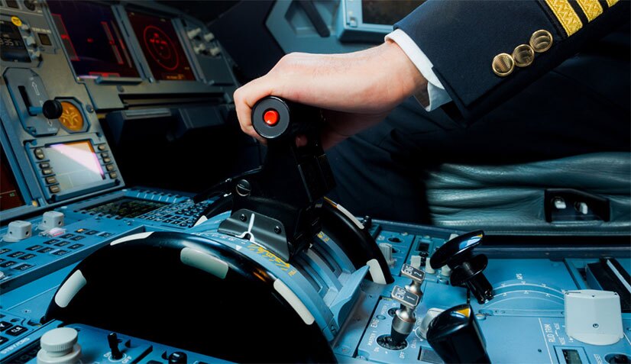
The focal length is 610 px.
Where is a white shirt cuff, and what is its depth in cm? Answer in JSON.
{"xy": [422, 68], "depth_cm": 54.6}
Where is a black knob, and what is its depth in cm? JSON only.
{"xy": [465, 264], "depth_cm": 62.4}
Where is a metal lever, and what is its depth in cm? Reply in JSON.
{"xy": [403, 314], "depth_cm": 53.6}
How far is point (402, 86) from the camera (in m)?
0.549
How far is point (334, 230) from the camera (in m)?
0.654
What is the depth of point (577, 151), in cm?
91.7
